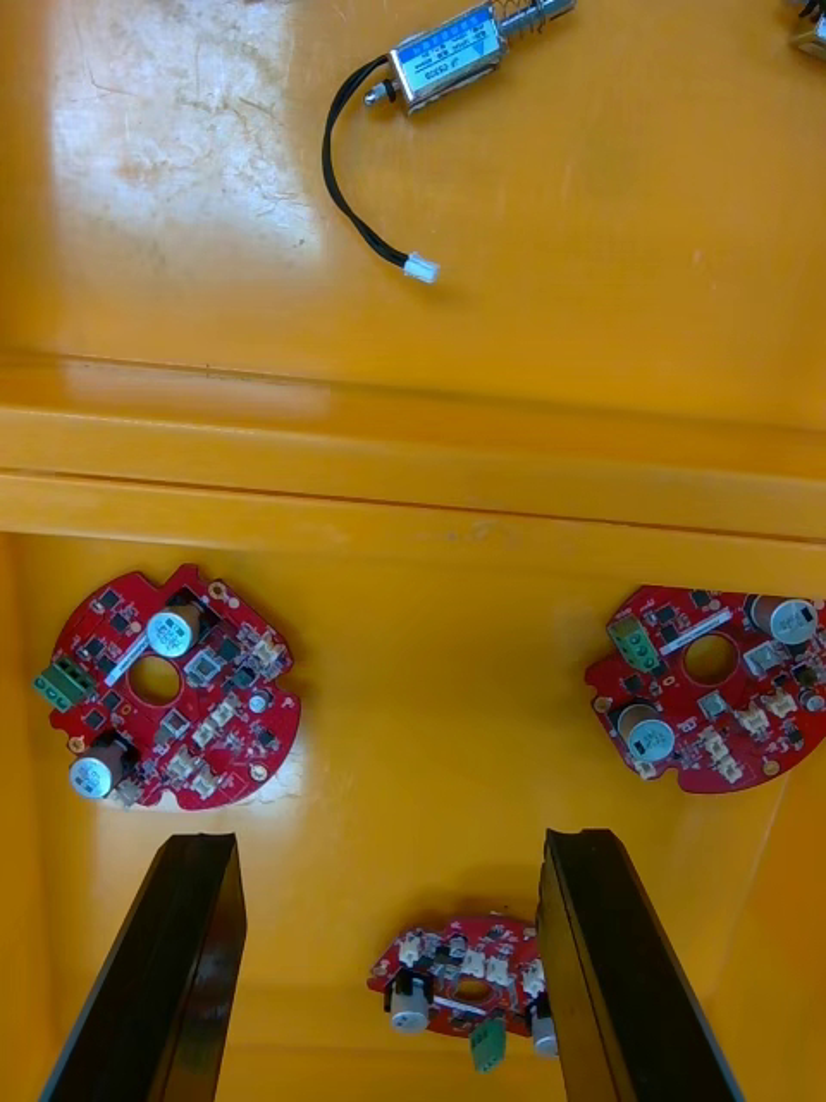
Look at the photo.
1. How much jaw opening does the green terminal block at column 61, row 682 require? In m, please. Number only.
0.016
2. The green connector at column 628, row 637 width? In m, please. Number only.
0.012
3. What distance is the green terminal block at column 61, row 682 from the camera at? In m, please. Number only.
0.232
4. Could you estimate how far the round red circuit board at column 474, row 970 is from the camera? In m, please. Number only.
0.275
